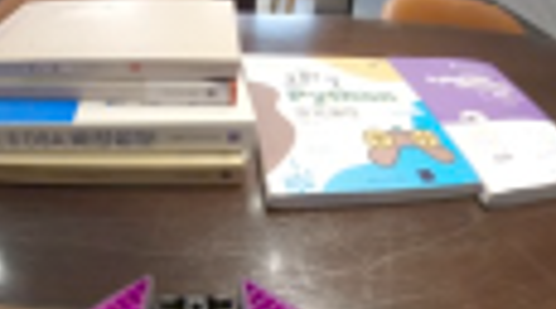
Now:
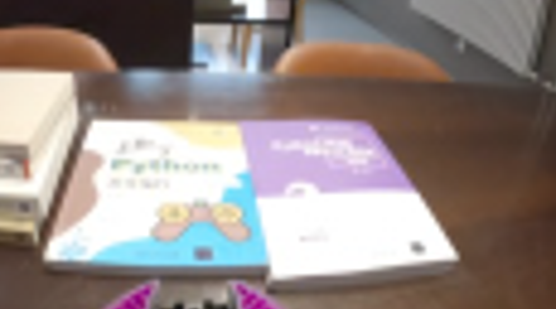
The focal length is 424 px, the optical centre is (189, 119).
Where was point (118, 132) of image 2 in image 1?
[276, 66]
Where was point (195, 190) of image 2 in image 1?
[386, 118]
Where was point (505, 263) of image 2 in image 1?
out of view
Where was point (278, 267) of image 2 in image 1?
[491, 184]
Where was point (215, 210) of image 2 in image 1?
[412, 135]
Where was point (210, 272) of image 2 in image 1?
[434, 195]
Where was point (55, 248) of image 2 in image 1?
[277, 182]
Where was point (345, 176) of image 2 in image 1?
[499, 106]
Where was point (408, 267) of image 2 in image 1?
out of view
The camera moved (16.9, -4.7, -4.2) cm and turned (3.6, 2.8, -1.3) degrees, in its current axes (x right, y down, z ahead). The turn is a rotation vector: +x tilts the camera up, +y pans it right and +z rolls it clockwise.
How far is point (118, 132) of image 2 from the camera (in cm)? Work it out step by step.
Same point in image 1: (276, 66)
Lens distortion: small
Corrected for the turn = (276, 66) rotated by (-3.6, -2.8, 1.3) degrees = (255, 95)
Disparity in x = 255 − 118 = 137 px
Pixels from centre = 255 − 189 = 66 px
Depth = (focal length × move right − pixels from centre × move ahead) / disparity = (424 × 16.9 − 66 × (-4.2)) / 137 = (7165.6 − (-277.2)) / 137 = 7442.8 / 137 = 54.3 cm
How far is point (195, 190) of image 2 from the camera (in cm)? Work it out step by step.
Same point in image 1: (386, 118)
Lens distortion: too large to triangulate
Depth ≈ 44.0 cm
